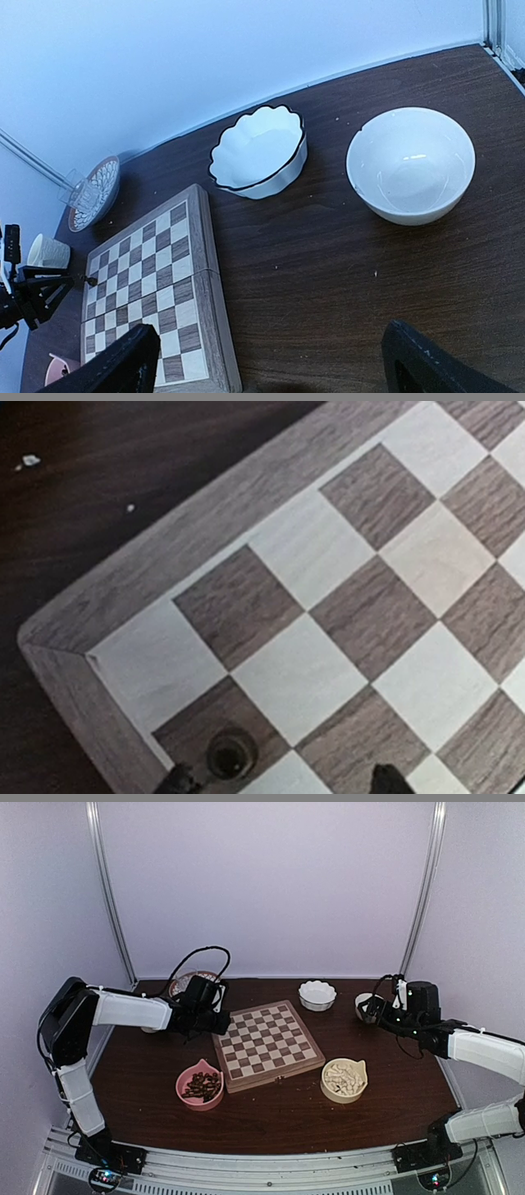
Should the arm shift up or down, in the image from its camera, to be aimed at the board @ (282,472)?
up
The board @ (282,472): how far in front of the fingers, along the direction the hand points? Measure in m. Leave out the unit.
0.106
